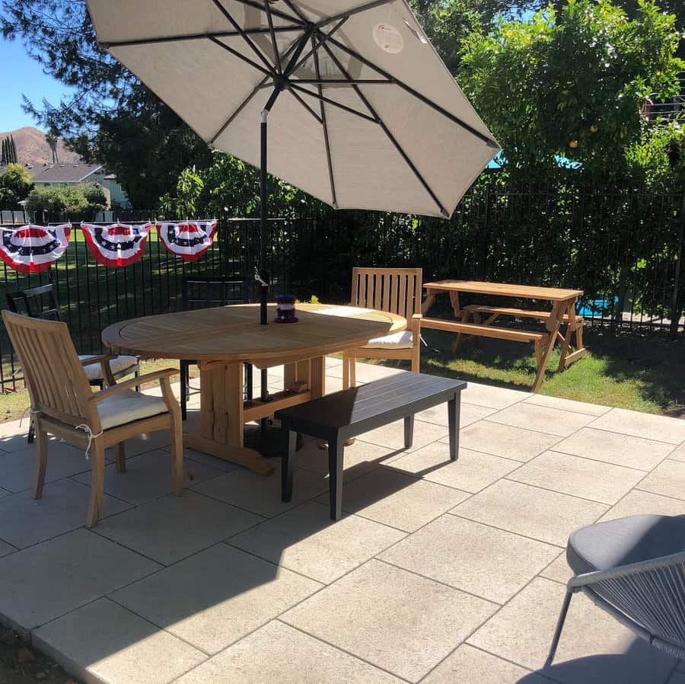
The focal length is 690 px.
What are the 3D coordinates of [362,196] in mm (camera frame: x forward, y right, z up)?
(4977, 145, 1045)

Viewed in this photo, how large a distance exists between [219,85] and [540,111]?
172 inches

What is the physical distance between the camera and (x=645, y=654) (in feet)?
7.76

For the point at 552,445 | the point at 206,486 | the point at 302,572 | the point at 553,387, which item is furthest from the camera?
the point at 553,387

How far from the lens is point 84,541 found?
308 cm

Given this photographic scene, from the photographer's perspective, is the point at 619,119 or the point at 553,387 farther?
the point at 619,119

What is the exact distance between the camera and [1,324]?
9.72 m

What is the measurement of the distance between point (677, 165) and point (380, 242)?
378 centimetres

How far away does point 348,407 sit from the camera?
11.6 ft

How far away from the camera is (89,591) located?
2.69 m

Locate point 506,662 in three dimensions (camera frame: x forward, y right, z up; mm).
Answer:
(2309, 548, -1070)

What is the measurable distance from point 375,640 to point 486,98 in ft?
22.2

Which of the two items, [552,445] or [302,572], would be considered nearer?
[302,572]

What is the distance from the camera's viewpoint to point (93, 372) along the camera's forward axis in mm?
4219

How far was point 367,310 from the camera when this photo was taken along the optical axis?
4875mm

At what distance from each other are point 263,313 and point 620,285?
522cm

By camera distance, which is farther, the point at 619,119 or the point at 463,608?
the point at 619,119

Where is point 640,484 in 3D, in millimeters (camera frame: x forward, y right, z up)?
(3811, 1644, -787)

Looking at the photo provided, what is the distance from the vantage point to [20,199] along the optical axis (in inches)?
1935

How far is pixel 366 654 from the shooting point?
2.33 metres

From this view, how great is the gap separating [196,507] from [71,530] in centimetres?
59

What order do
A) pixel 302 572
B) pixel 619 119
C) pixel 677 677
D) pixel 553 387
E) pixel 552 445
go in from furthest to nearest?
pixel 619 119 → pixel 553 387 → pixel 552 445 → pixel 302 572 → pixel 677 677

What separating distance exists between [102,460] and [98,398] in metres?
0.30
